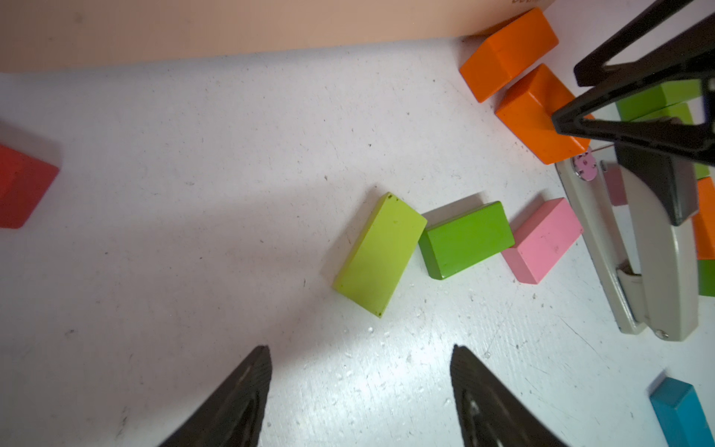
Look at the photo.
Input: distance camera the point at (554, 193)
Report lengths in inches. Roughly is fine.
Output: The camera is 8 inches from the point at (554, 193).
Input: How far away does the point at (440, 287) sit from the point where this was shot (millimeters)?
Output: 161 millimeters from the camera.
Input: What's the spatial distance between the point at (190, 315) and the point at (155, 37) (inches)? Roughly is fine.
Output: Looks like 5 inches.
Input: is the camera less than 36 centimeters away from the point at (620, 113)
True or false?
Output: True
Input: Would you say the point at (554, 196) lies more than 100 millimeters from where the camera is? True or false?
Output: True
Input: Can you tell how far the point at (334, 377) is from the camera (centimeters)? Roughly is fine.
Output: Approximately 14 centimeters.
